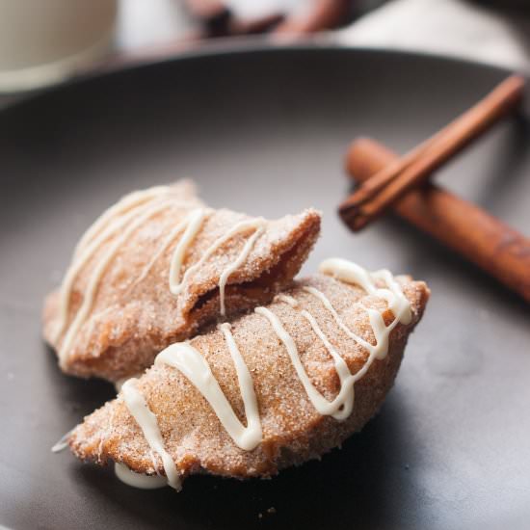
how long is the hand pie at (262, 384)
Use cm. roughly 9.6 centimeters
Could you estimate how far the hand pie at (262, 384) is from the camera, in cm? roughly 30.5 centimeters
